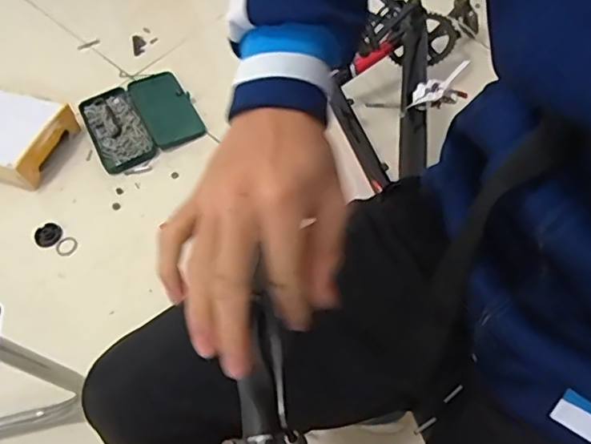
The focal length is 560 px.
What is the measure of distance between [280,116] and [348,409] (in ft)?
0.857

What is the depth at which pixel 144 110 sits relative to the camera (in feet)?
4.373

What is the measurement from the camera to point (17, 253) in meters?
1.197

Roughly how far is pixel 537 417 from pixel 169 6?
5.026ft

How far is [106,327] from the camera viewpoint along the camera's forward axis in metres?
1.077

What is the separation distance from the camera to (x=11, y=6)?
65.46 inches

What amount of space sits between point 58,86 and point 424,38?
881 millimetres

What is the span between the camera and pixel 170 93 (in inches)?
53.48

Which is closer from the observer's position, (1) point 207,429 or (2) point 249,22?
(2) point 249,22

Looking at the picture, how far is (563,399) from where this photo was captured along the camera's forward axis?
365 millimetres

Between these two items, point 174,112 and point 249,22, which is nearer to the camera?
point 249,22

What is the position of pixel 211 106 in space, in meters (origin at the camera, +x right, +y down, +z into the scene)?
(-0.195, -0.269, 1.302)

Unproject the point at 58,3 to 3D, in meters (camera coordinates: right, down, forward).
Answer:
(-0.702, -0.648, 1.660)

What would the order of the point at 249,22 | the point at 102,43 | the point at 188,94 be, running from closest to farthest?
the point at 249,22 < the point at 188,94 < the point at 102,43

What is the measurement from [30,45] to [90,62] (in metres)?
0.209

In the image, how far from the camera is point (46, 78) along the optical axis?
1405 millimetres

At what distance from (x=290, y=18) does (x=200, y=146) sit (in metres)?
0.962

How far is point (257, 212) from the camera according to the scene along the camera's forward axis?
289 millimetres

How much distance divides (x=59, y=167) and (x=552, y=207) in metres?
1.143

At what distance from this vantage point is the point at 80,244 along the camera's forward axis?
1.141m

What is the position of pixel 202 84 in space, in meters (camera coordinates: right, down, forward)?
(-0.226, -0.332, 1.352)

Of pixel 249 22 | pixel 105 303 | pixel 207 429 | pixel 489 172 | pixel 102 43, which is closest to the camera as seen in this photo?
pixel 249 22

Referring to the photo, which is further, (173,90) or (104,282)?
(173,90)
